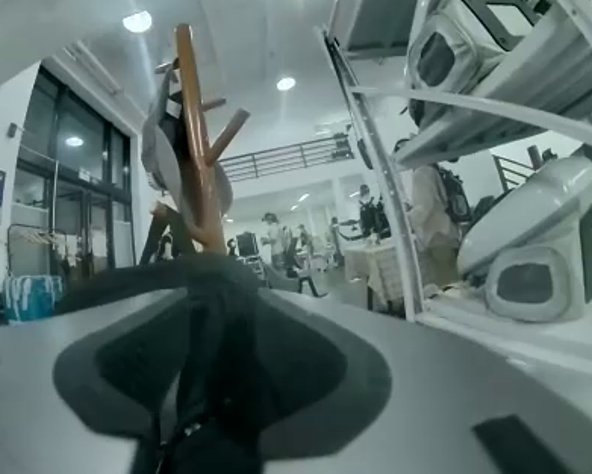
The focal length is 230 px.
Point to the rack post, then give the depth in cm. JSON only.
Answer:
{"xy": [197, 150], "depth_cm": 28.3}

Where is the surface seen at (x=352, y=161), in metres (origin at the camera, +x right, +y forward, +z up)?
(1.512, 5.882, 1.880)

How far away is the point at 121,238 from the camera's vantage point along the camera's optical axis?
13.635 ft

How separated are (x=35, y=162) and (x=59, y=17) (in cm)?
284.0

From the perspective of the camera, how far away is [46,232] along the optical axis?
207.0 centimetres

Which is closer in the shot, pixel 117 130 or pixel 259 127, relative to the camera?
pixel 117 130

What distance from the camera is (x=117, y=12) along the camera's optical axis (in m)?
0.588

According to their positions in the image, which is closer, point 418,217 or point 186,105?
point 186,105

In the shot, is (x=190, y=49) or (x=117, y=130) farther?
(x=117, y=130)

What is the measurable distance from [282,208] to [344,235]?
62.65 inches

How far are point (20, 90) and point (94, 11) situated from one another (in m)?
2.549

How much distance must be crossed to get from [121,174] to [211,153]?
5826 mm

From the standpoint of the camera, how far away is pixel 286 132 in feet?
19.253

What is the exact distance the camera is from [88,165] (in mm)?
3047

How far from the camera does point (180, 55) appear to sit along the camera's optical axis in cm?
28.3

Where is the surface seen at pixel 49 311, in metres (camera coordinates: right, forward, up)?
(-2.042, 1.285, -0.841)

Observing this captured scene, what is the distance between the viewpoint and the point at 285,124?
587.2 centimetres

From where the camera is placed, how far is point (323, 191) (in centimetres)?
580.2
